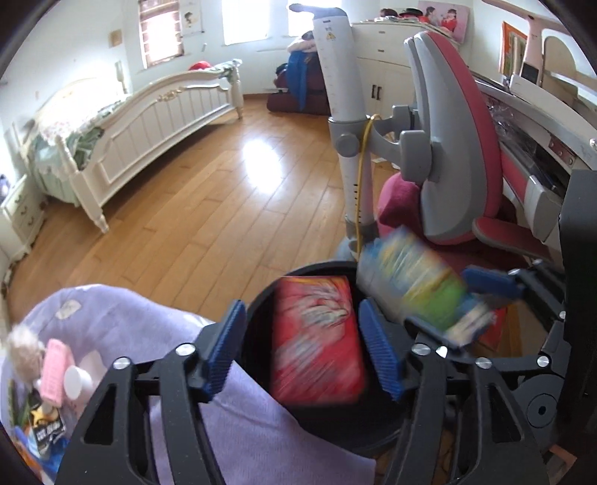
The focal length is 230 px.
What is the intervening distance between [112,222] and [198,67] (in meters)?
1.57

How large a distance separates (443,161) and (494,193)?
3.93 inches

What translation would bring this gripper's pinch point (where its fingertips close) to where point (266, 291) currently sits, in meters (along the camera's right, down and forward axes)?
(-0.044, 0.021, 0.173)

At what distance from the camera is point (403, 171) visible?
0.35 metres

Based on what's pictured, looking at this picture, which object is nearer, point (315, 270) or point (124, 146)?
point (315, 270)

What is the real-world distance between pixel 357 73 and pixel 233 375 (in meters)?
0.50

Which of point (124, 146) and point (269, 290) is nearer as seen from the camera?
point (269, 290)

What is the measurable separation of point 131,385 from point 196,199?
129.4cm

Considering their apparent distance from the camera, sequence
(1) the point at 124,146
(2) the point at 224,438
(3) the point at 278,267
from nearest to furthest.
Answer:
(2) the point at 224,438, (3) the point at 278,267, (1) the point at 124,146

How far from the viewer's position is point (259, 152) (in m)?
1.54

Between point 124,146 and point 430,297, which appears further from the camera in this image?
point 124,146

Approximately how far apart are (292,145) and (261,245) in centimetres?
100.3

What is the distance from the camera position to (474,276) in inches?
5.71

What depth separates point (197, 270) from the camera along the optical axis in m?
0.87

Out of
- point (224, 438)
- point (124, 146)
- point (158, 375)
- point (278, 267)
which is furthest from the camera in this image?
point (124, 146)

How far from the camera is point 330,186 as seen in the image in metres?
1.23

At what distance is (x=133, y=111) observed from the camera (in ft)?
3.25

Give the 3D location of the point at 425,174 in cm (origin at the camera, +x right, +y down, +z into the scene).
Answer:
(21.1, -12.7, 33.3)

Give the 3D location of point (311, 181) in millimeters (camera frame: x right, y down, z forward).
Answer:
(66, -379, 1260)

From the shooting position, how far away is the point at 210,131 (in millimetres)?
1940

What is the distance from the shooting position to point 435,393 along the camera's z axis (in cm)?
5.2

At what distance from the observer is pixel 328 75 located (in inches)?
13.96

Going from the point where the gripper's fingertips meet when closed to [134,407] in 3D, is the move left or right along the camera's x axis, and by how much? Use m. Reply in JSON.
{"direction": "left", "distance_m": 0.055}

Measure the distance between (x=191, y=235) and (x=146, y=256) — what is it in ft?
0.82

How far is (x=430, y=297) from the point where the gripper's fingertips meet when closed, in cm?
9.4

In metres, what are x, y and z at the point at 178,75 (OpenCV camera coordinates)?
(-0.912, -1.310, 1.187)

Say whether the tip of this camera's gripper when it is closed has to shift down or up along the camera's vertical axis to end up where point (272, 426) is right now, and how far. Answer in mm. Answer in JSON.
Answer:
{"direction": "down", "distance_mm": 81}
